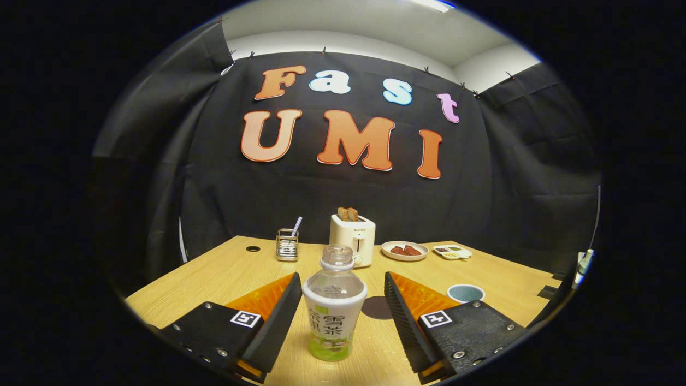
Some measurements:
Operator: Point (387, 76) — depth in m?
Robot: 0.789 m
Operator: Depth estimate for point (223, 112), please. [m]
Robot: 0.684 m
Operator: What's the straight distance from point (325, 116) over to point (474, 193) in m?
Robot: 0.958 m
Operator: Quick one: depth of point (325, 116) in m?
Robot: 0.737 m
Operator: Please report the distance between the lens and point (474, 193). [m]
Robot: 0.863 m
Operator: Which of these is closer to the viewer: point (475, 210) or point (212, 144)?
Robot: Point (212, 144)
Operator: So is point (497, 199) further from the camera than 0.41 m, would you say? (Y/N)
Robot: Y
